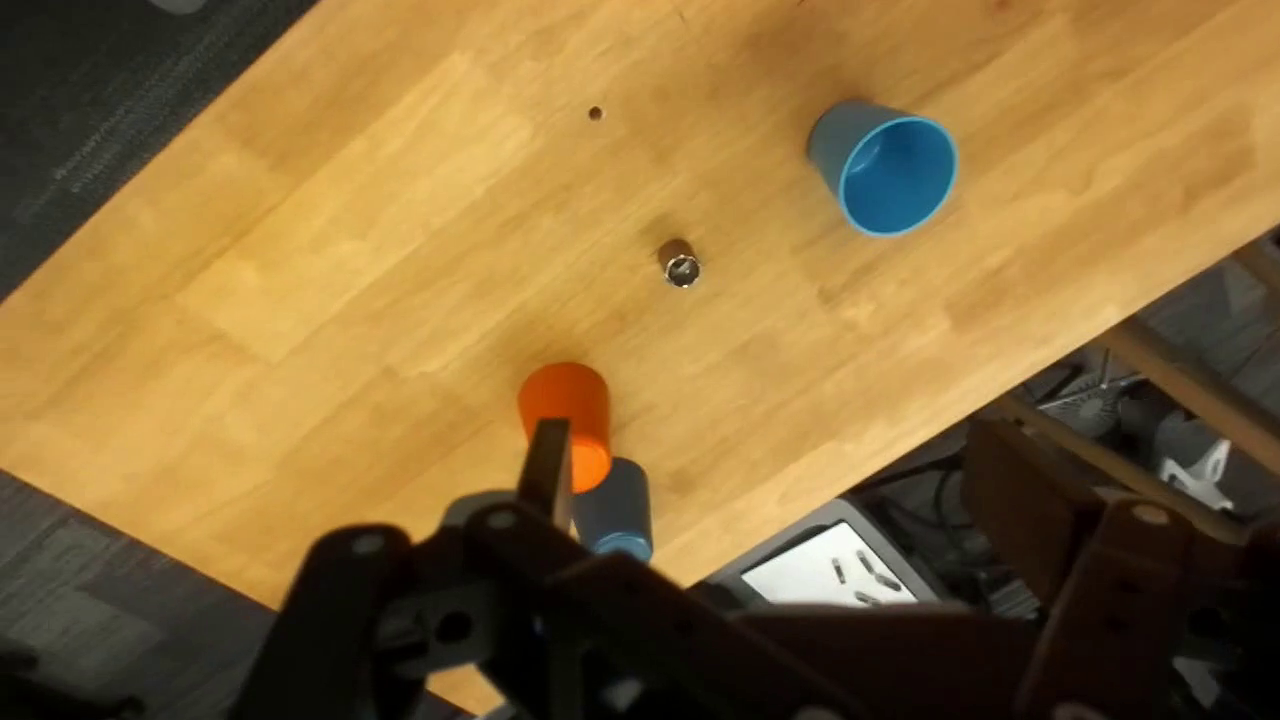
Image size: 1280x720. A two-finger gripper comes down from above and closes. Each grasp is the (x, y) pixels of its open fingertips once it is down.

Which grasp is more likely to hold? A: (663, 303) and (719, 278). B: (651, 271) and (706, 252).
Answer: B

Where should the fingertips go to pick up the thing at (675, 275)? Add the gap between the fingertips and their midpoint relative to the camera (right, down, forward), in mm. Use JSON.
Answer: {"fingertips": [[650, 275], [708, 249]], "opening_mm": 47, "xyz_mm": [28, -76, 550]}

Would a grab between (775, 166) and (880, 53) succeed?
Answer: No

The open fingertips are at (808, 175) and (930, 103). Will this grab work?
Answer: Yes

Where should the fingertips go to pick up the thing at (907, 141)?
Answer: [[834, 220], [931, 105]]

